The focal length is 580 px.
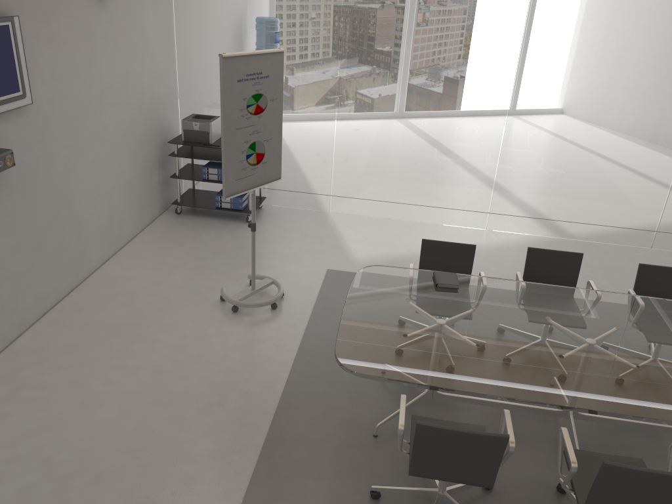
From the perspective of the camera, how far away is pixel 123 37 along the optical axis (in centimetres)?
544

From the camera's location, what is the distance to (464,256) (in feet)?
14.9

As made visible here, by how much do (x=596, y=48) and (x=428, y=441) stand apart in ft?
16.1

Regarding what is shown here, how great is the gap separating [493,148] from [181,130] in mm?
3651

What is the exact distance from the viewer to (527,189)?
6641 mm

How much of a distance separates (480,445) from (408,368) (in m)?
0.62

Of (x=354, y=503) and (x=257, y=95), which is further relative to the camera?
(x=257, y=95)

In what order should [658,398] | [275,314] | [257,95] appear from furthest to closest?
[275,314]
[257,95]
[658,398]

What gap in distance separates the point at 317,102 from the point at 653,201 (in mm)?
3914

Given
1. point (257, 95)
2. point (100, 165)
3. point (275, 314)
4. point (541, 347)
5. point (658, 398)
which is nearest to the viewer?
point (658, 398)

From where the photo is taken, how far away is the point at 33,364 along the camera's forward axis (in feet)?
13.6

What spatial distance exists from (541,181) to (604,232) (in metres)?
0.98

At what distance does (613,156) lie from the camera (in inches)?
250

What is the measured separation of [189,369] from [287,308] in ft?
3.67

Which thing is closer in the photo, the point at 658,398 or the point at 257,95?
the point at 658,398

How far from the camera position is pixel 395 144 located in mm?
6655

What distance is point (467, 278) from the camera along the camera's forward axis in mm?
4171

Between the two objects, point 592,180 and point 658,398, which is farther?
point 592,180

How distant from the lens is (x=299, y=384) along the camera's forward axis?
411 cm

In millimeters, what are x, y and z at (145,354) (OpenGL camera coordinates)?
(-1416, -763, -4323)

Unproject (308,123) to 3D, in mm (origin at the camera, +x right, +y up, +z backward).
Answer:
(-321, 1485, -6701)

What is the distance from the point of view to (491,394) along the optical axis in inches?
118

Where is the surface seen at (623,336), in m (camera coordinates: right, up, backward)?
(1.77, -0.52, -3.59)
